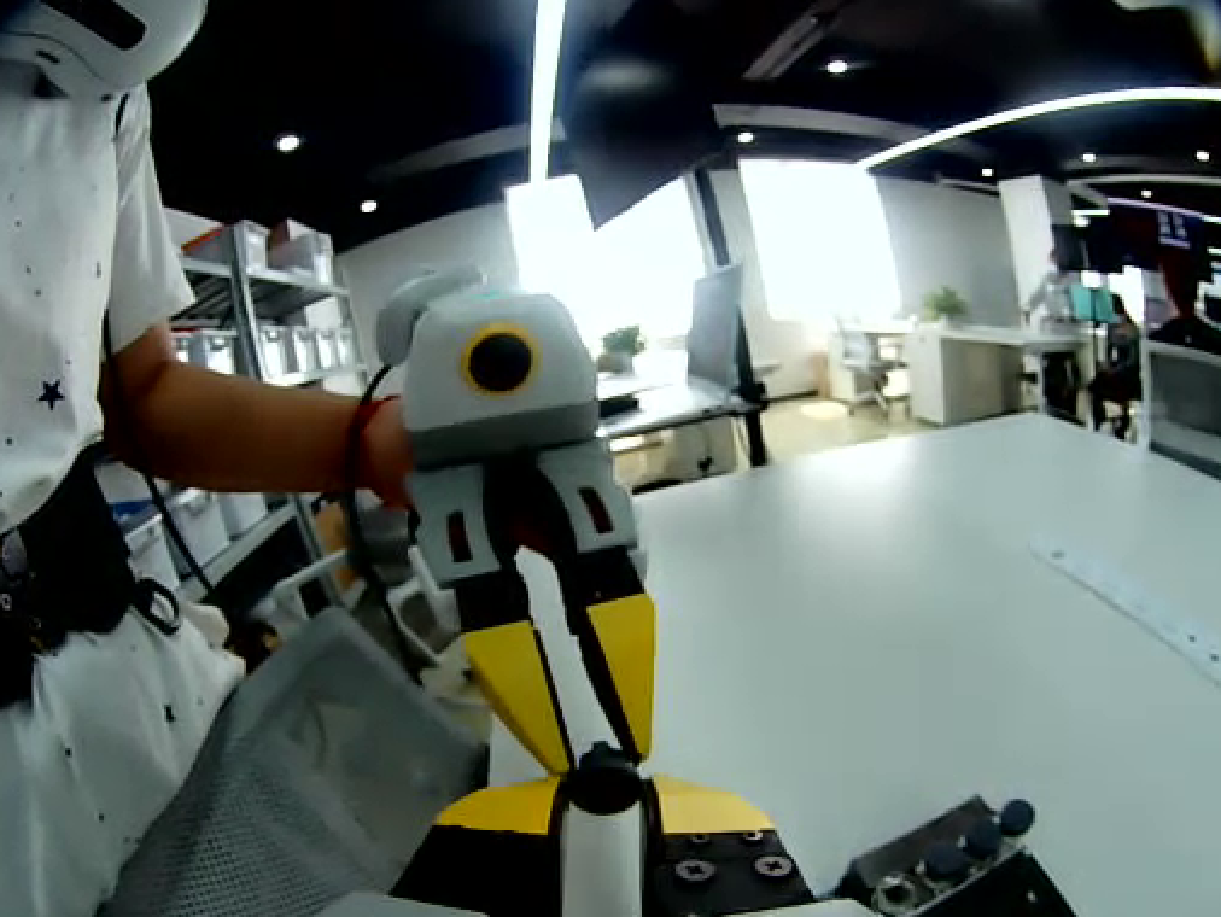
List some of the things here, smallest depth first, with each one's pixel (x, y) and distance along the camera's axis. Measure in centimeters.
computer monitor: [713, 334], 92.1 cm
white storage box: [196, 515], 125.6 cm
white storage box: [211, 348], 132.6 cm
white storage box: [213, 244], 140.3 cm
white storage box: [242, 512], 157.6 cm
white storage box: [276, 346], 179.6 cm
white storage box: [302, 336], 208.4 cm
metal storage shelf: [278, 295], 218.0 cm
white desk: [956, 375], 304.7 cm
green potted plant: [621, 346], 319.6 cm
green potted plant: [944, 302], 323.5 cm
white office chair: [865, 355], 382.9 cm

